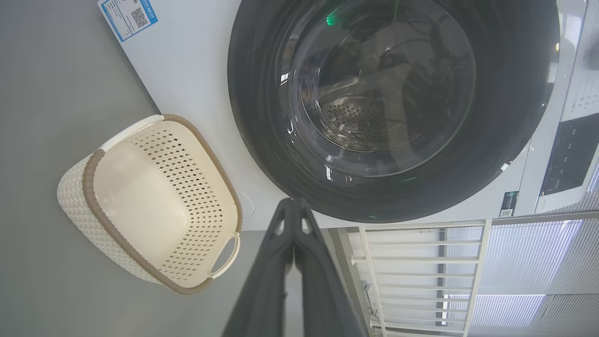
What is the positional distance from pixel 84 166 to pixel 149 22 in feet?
0.87

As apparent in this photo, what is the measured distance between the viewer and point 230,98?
0.38 metres

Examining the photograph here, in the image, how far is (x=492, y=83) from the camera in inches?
11.71

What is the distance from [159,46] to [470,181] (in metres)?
0.56

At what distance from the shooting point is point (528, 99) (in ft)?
0.91

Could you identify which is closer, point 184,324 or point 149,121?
point 149,121

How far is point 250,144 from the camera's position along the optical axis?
1.327ft

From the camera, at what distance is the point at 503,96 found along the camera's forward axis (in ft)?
0.97

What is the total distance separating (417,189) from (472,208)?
5.41 inches

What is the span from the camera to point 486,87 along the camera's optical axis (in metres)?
0.30

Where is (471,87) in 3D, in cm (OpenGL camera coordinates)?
(24.7, 11.1, -31.9)

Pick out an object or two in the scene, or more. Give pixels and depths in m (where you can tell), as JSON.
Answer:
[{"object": "door", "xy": [262, 93], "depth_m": 0.368}, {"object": "white railing", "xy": [420, 261]}, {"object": "basket", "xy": [88, 178], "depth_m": 0.249}]

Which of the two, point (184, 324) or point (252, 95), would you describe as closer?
point (252, 95)

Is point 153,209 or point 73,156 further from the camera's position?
point 153,209

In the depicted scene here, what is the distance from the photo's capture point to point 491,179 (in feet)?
1.13

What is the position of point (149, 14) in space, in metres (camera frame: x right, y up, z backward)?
(-0.246, 0.247, -0.360)

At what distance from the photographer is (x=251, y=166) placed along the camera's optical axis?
0.48 meters

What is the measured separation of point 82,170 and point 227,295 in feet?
1.71
